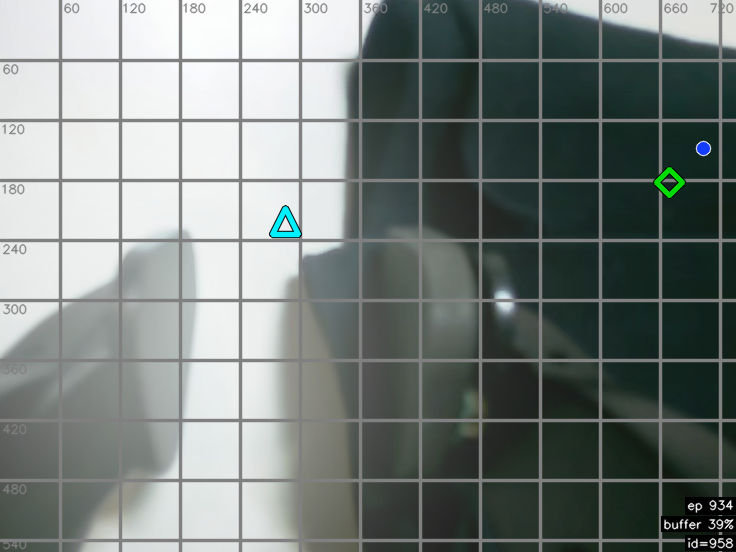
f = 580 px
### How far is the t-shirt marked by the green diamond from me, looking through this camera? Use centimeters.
16.7

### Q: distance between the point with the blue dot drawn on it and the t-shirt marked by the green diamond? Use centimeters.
1.7

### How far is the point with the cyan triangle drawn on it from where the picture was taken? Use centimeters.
13.3

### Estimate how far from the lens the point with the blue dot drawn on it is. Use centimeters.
17.4

